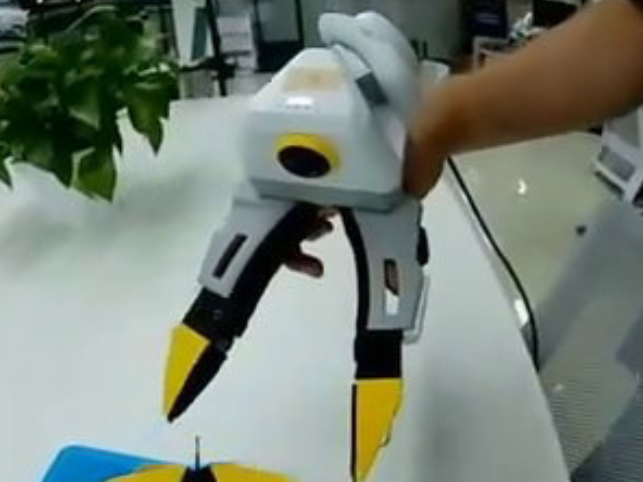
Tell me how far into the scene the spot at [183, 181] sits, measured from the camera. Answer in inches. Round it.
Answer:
33
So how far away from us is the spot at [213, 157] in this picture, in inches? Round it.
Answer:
39
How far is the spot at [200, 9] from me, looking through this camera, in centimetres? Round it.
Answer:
176
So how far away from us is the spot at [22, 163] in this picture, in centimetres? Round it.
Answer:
56
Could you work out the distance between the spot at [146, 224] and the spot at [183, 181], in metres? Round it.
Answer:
0.20
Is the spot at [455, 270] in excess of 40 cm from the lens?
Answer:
yes
